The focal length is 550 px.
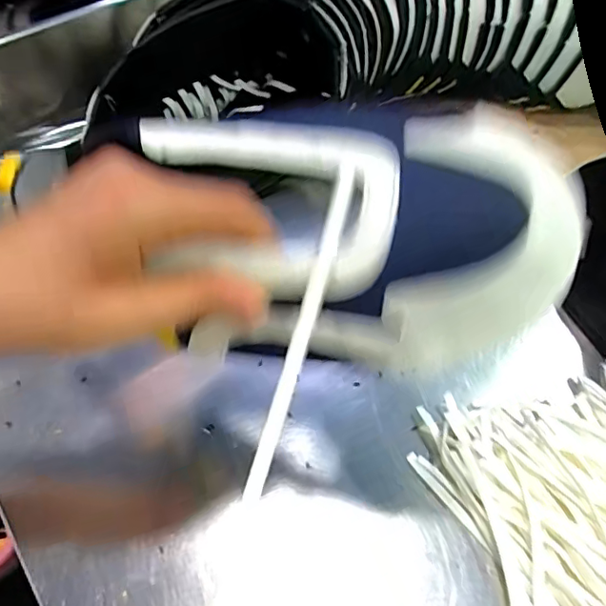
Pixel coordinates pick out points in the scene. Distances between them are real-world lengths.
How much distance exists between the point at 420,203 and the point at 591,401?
25.0 centimetres

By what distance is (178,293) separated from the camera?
0.696 feet

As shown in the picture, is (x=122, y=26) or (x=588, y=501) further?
(x=122, y=26)

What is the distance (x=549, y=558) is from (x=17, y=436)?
35.1 cm

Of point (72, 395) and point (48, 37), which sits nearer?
point (72, 395)

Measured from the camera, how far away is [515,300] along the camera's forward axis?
0.20 meters

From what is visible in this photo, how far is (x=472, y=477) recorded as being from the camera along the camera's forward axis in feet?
1.12

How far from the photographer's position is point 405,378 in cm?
39.4

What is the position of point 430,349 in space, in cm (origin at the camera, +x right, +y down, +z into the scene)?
(5.2, 1.9, 22.7)

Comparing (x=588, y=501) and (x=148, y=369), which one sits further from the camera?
(x=148, y=369)

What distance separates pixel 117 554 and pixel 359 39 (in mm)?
422

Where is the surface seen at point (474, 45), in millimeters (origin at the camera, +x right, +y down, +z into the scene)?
(159, -239, 513)

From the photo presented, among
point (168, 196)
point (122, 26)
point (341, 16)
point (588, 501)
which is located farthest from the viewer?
point (122, 26)

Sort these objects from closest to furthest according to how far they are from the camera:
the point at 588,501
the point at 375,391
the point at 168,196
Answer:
the point at 168,196, the point at 588,501, the point at 375,391

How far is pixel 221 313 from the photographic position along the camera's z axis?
0.23 meters

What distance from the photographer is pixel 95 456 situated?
0.39 meters

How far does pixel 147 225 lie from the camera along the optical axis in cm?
19.6

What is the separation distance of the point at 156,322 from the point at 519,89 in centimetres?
46.4

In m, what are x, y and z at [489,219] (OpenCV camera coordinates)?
(0.069, -0.031, 0.204)

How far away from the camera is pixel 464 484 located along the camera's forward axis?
0.34 m

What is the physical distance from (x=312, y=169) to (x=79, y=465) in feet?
0.95

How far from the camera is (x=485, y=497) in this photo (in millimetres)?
333

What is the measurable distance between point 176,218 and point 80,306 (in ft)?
0.15
